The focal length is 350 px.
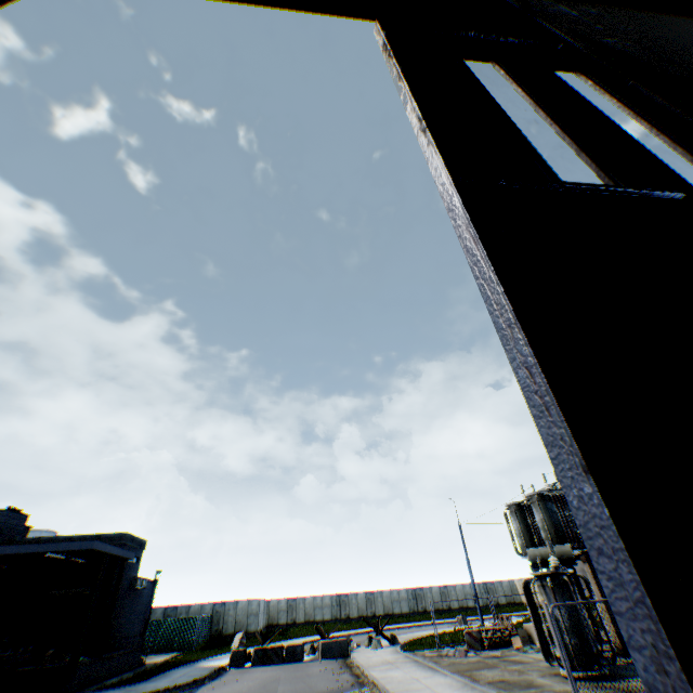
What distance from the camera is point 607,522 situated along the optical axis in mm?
1453

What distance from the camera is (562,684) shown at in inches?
423

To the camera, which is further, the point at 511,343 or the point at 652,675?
the point at 511,343

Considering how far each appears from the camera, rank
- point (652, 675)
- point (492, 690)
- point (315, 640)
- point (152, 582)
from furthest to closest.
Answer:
point (315, 640), point (152, 582), point (492, 690), point (652, 675)

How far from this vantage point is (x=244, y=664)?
68.0ft

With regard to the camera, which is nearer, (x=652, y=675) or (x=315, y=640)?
(x=652, y=675)

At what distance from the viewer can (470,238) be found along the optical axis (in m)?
2.67

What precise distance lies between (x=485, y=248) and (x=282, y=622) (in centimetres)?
5871

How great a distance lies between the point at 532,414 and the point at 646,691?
1.11m

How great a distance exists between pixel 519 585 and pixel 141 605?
166ft

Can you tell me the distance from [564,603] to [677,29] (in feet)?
38.3

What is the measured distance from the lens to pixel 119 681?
18109 mm

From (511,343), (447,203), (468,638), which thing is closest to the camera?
(511,343)

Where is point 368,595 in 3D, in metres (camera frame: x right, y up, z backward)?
(3.16, -35.32, -49.25)

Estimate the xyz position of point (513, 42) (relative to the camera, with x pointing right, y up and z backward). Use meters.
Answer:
(3.21, 5.82, -6.64)

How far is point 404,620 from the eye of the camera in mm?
41156

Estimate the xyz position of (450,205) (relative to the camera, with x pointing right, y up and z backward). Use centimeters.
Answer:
(91, 123, -302)

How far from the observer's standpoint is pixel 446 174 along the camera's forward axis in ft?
10.2

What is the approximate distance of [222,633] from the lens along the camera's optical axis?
117 feet

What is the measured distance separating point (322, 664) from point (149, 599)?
15.2 metres

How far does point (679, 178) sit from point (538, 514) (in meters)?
19.5

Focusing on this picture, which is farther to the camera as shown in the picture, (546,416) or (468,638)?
(468,638)

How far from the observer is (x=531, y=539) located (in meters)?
19.6
